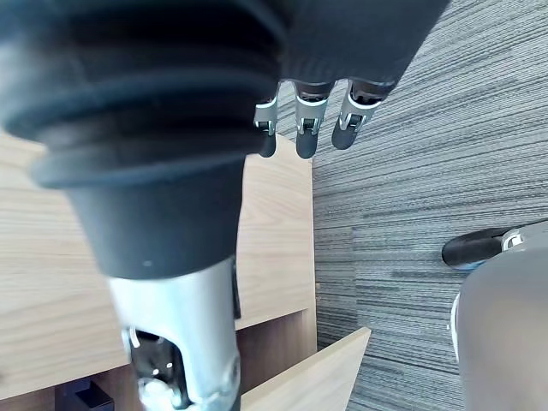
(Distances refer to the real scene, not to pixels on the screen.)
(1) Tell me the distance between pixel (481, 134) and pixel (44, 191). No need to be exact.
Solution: 0.73 m.
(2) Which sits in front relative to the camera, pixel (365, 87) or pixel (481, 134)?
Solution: Pixel (365, 87).
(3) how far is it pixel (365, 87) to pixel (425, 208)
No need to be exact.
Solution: 0.55 m.
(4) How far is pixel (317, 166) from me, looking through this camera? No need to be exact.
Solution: 0.77 m.
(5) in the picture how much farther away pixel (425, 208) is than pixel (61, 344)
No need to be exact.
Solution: 0.29 m.
